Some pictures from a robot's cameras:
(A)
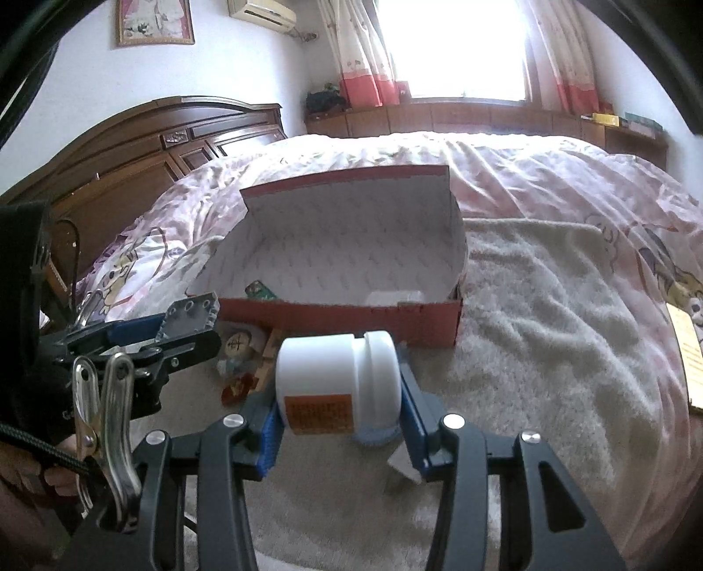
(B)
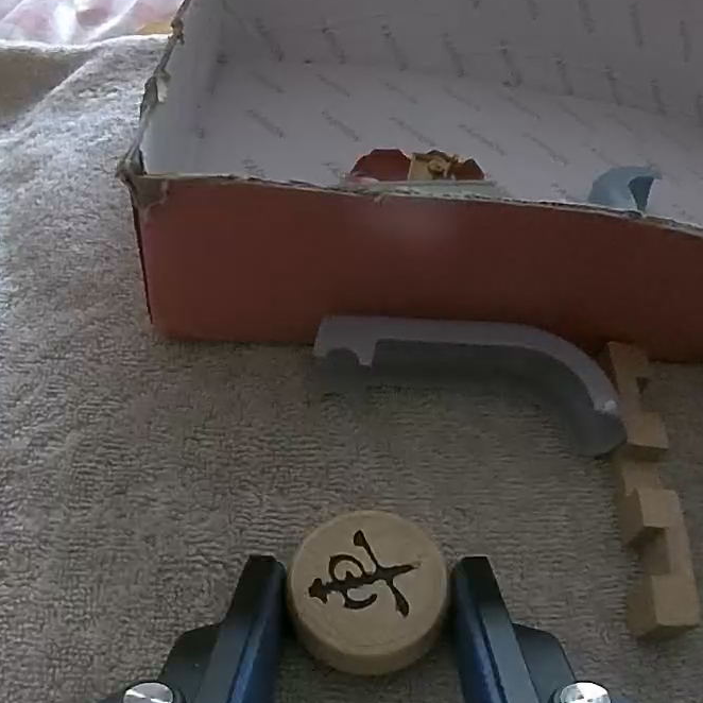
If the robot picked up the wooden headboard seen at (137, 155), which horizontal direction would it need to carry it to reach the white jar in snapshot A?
right
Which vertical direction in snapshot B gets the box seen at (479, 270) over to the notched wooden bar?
down
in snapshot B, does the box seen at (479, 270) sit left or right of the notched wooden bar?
left
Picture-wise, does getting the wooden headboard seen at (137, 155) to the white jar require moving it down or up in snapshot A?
down
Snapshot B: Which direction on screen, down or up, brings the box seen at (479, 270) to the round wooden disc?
down
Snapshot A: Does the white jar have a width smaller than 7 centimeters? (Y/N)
Y
